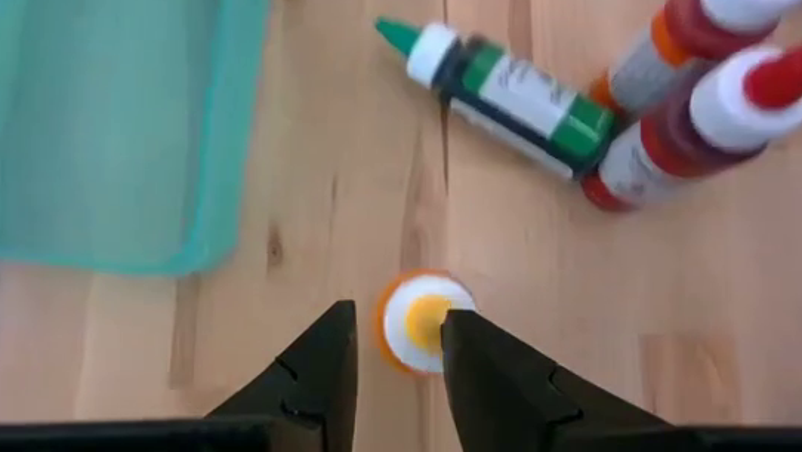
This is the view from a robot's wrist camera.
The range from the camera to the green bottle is 8.2 inches.
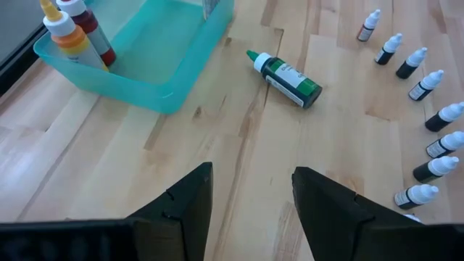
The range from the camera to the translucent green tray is 15.1 inches.
